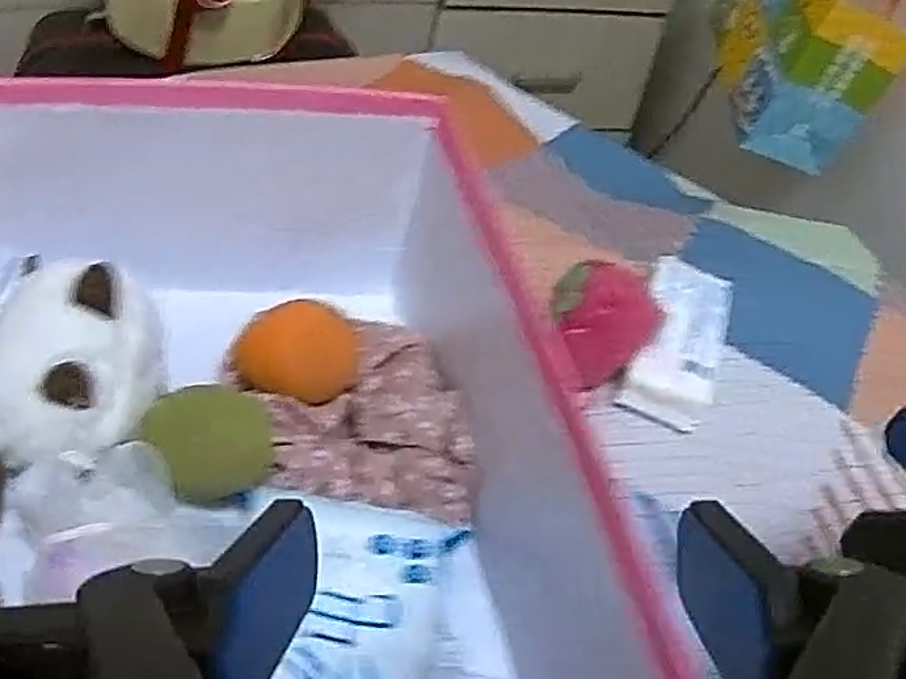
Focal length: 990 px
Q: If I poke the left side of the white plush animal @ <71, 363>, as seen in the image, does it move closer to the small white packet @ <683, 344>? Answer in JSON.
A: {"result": "yes"}
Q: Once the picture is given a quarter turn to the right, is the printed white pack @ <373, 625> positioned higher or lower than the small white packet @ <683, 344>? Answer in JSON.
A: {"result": "higher"}
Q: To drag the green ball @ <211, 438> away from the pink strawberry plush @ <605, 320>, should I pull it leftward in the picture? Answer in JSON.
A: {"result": "yes"}
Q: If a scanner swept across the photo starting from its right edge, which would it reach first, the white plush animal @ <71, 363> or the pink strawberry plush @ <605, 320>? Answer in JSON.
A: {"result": "the pink strawberry plush"}
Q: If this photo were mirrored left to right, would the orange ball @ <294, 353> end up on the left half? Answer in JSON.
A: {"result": "no"}
